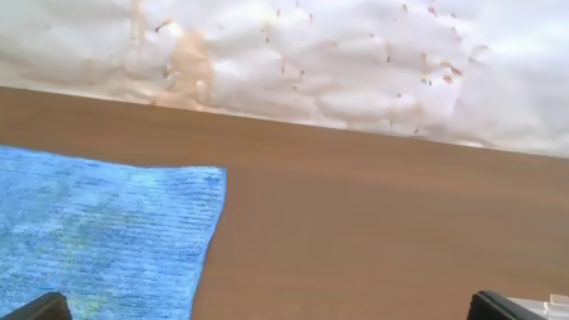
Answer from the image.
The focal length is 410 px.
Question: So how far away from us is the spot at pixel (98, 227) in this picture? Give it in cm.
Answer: ~35.7 centimetres

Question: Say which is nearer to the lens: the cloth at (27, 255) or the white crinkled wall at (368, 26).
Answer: The cloth

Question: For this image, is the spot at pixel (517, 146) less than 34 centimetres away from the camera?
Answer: No

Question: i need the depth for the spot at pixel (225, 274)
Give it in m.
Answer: ~0.337 metres

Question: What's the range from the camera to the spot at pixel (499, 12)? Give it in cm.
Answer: ~57.0 centimetres

